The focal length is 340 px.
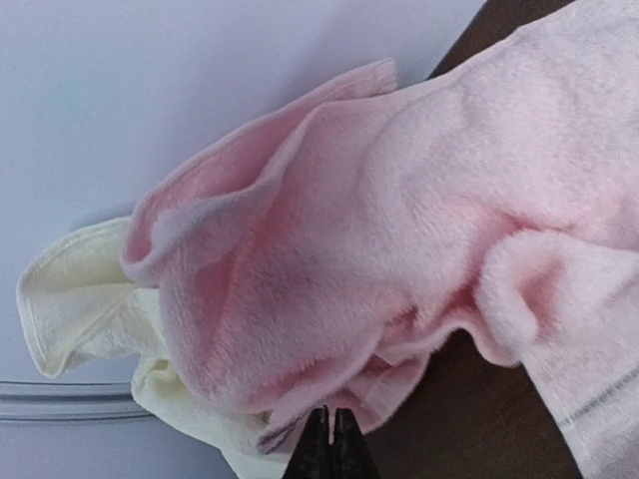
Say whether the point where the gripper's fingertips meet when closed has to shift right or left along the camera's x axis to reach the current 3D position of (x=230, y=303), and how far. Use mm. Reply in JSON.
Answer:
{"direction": "left", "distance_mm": 40}

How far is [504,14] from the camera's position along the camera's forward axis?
122mm

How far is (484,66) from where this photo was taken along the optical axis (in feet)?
0.371

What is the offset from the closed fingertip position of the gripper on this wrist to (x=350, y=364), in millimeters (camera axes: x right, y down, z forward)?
(7, -12, 23)

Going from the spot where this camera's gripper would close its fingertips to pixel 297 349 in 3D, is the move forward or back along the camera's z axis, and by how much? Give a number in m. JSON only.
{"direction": "forward", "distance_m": 0.024}

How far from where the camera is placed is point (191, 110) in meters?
0.124

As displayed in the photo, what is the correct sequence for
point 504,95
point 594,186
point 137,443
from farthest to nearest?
point 137,443
point 504,95
point 594,186

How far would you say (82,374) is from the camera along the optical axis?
219 mm

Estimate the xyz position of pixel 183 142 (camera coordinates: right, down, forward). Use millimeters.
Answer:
(-64, -47, 133)

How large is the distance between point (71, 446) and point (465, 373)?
0.319 meters

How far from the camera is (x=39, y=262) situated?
10.4cm

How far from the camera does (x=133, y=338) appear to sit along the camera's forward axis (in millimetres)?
144

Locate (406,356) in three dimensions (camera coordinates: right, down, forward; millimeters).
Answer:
(32, 44, 130)

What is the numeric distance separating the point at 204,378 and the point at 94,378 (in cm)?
19.5

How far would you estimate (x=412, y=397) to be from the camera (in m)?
0.143

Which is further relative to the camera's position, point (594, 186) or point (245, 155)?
point (245, 155)

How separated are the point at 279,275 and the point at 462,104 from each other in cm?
9.7

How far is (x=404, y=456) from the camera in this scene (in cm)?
14.0

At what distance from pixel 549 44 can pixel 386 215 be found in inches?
3.76

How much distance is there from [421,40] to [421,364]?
0.499 feet

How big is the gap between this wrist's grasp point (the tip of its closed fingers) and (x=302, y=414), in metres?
0.032

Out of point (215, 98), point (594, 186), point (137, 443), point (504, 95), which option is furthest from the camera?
point (137, 443)

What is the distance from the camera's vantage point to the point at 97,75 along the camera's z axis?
0.094m

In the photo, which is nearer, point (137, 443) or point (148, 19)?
point (148, 19)

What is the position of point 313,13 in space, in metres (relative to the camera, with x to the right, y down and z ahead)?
(-0.006, -0.096, 0.113)

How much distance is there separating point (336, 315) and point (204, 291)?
0.048 m
